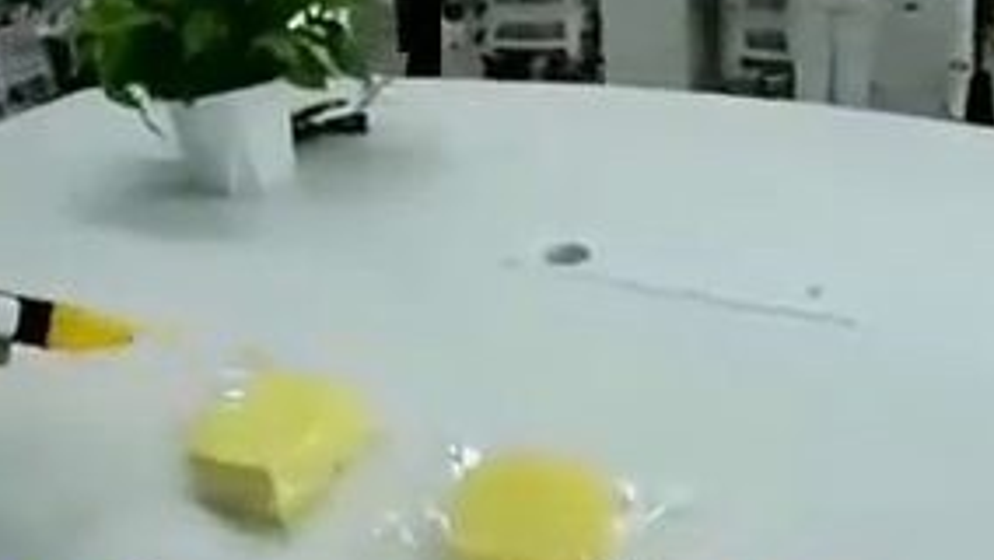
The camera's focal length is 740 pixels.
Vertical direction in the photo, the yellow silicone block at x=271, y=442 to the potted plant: up.
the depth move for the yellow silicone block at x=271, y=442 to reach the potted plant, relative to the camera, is farther
